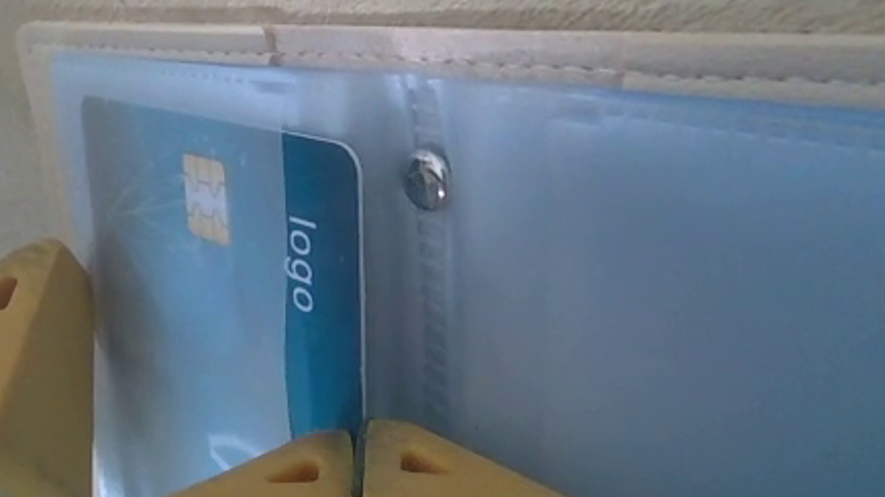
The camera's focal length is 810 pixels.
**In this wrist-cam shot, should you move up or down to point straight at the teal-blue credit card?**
Up.

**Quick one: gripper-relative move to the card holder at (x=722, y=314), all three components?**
Right: 3.2 centimetres, then up: 3.0 centimetres, then back: 1.1 centimetres.

